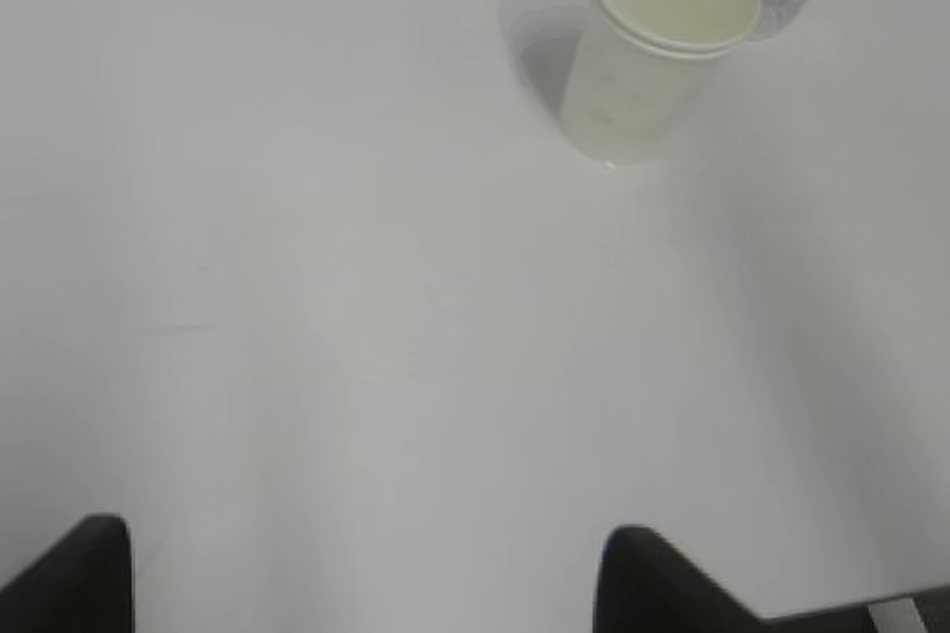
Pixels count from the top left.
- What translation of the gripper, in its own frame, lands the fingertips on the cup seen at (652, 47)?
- 0.116m to the right, 0.044m up and 0.290m forward
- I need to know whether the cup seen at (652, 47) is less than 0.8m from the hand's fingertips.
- Yep
